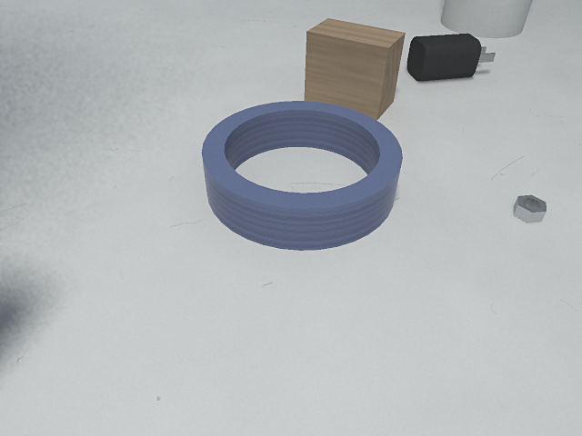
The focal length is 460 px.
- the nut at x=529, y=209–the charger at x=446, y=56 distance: 15.6 centimetres
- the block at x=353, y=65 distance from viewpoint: 28.2 centimetres
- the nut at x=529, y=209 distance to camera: 21.7 centimetres
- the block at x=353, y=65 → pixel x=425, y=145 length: 6.6 centimetres
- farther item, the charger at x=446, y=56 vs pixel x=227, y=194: the charger at x=446, y=56
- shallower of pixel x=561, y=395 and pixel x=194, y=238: pixel x=561, y=395
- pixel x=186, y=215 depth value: 22.0 centimetres
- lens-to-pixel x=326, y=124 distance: 25.6 centimetres
